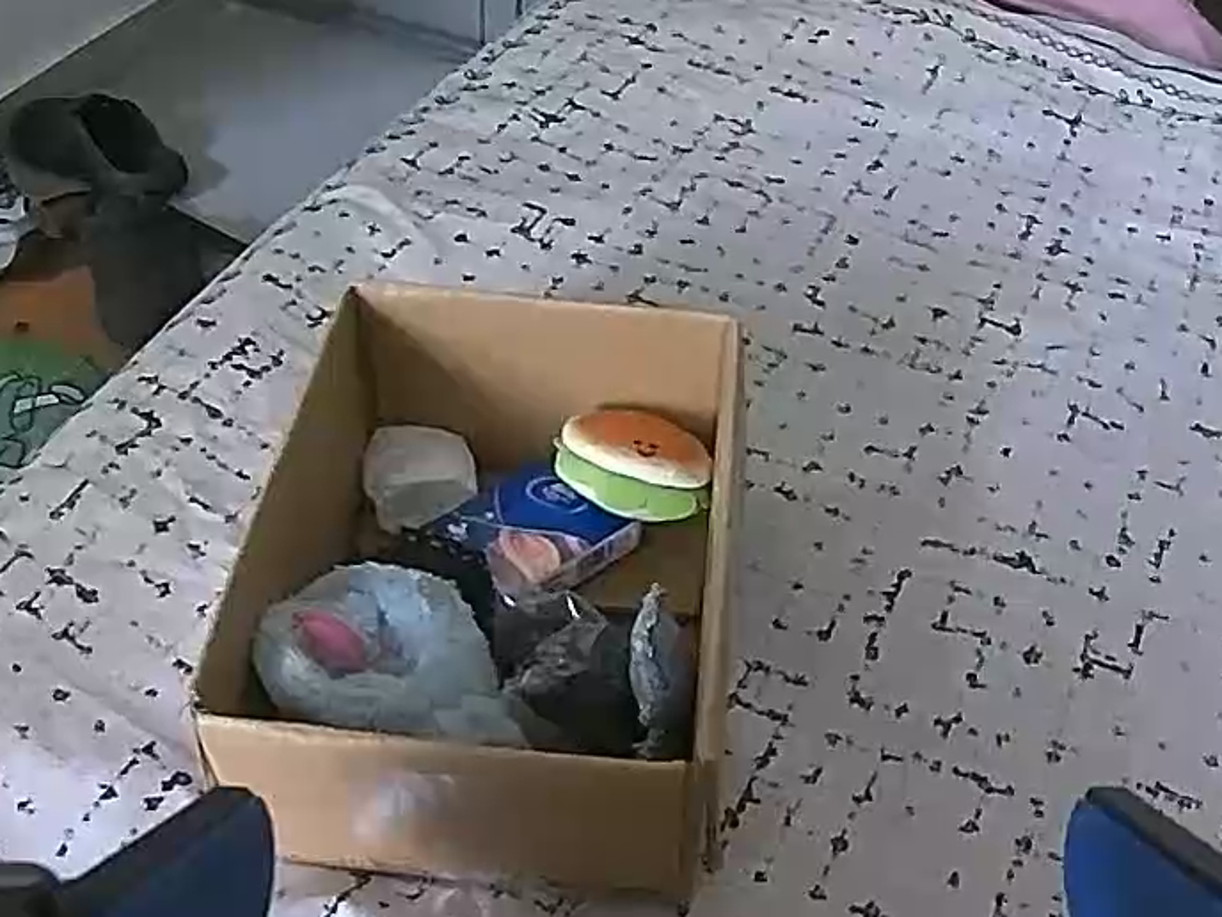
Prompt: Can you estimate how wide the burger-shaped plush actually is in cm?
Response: 4

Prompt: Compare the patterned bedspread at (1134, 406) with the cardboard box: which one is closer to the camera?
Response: cardboard box

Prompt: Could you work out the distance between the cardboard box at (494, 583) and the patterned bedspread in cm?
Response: 31

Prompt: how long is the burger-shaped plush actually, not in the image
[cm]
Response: 6

